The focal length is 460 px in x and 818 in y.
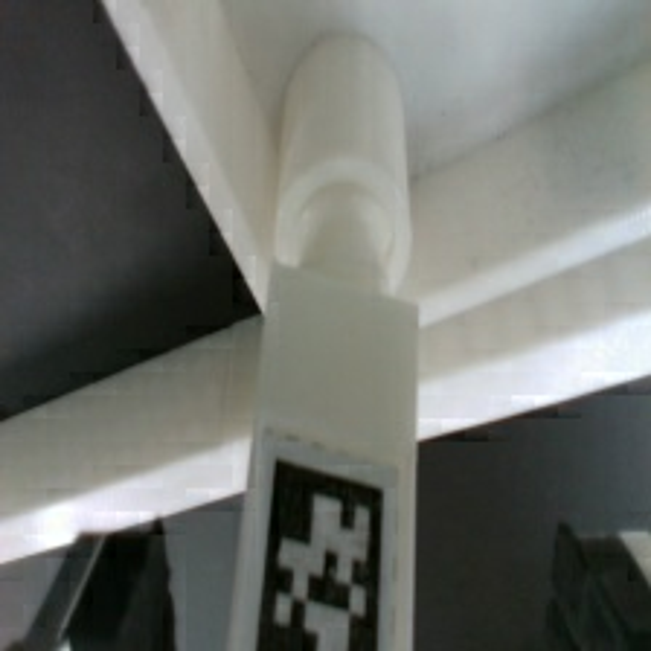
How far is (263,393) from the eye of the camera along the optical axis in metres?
0.08

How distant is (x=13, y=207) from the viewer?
0.483 ft

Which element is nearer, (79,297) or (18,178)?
(18,178)

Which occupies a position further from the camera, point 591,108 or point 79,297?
point 79,297

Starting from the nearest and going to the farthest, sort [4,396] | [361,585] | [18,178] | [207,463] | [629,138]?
[361,585], [629,138], [18,178], [207,463], [4,396]

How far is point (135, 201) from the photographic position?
0.15 m

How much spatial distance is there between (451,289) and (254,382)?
7.6 cm

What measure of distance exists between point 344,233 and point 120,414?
12.5cm

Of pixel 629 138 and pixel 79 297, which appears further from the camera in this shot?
pixel 79 297

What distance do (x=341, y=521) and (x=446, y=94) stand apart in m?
0.08

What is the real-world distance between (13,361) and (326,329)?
0.16 meters

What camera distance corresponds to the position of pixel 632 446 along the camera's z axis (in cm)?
21.4

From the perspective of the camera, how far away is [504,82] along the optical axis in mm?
123

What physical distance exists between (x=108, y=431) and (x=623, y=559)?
0.564 ft

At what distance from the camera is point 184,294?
0.547 feet

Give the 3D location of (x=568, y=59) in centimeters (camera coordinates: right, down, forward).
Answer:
(6.1, -3.8, 11.9)

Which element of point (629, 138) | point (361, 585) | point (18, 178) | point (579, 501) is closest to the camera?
point (361, 585)

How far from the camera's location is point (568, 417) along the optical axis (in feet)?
0.67

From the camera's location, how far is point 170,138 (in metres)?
0.13

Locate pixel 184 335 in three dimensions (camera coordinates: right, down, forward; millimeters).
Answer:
(-57, 3, 179)

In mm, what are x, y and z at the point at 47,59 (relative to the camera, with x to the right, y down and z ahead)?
(-75, -39, 122)

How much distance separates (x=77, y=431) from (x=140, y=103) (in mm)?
98

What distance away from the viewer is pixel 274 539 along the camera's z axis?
0.08m
